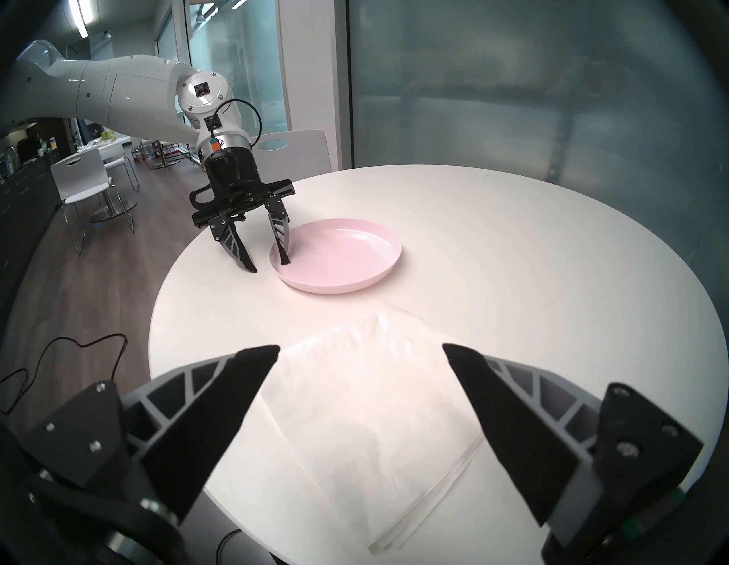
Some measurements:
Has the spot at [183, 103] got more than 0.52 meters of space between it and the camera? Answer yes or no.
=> No
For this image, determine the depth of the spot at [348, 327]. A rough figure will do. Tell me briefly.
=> Somewhere near 0.29 meters.
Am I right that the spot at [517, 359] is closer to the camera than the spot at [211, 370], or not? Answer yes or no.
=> No
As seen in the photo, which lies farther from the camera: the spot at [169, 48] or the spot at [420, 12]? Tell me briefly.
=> The spot at [169, 48], by depth.
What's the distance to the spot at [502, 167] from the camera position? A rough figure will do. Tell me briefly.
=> It's about 0.88 meters away.
